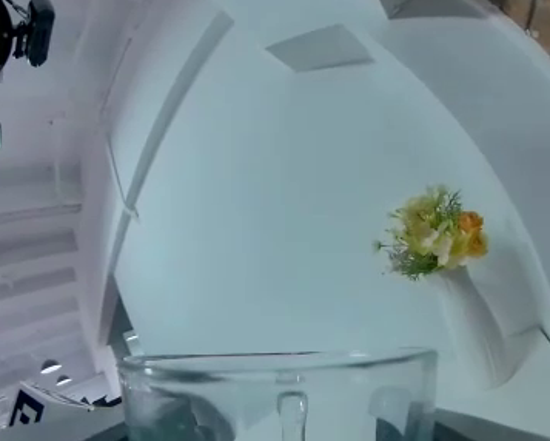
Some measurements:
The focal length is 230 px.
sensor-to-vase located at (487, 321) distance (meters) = 0.265
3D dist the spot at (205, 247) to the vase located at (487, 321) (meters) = 0.924
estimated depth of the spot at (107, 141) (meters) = 1.636
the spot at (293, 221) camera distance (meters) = 0.668
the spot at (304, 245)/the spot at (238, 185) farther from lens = spot at (238, 185)
